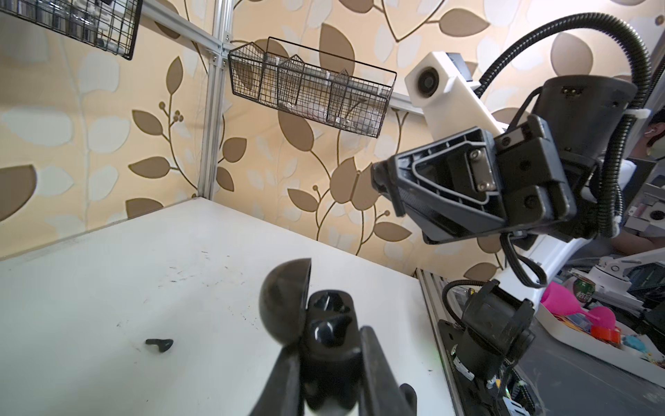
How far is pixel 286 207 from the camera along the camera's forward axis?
29.72 inches

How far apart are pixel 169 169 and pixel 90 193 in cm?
18.4

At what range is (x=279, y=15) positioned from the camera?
62.1 centimetres

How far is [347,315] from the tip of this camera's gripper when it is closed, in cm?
1.7

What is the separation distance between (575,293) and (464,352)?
0.58 metres

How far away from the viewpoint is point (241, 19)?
643 millimetres

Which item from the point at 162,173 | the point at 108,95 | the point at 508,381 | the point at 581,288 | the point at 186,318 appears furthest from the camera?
the point at 581,288

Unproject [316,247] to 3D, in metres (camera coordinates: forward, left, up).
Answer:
(0.646, 0.044, -0.103)

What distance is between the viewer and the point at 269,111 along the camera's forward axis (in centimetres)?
69.3

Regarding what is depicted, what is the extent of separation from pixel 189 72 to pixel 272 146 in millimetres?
265

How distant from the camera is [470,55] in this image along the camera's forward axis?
1.831ft

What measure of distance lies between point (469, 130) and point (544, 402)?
1.645 ft

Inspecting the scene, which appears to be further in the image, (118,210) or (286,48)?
(286,48)

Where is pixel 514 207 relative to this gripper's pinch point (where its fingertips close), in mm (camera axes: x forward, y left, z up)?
(48, -113, 51)

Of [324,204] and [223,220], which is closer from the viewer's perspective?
[223,220]

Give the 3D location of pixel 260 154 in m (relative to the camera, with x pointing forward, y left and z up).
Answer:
(0.731, 0.225, 0.158)

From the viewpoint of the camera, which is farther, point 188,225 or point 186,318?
point 188,225

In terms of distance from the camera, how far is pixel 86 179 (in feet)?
1.48

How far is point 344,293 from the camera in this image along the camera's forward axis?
0.10m

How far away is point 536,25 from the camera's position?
0.52 metres

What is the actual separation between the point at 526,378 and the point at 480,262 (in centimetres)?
29.7

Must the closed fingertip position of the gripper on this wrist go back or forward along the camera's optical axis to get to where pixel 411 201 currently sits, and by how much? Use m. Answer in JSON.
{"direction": "forward", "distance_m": 0.049}

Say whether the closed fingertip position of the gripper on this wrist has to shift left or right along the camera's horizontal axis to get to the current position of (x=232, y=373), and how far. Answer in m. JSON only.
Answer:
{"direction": "left", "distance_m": 0.127}

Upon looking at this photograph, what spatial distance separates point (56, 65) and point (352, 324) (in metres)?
0.58

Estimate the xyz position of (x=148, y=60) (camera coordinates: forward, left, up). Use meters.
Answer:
(0.497, 0.395, 0.296)

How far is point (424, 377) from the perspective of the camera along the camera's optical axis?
1.219 feet

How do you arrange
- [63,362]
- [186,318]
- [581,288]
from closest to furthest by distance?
1. [63,362]
2. [186,318]
3. [581,288]
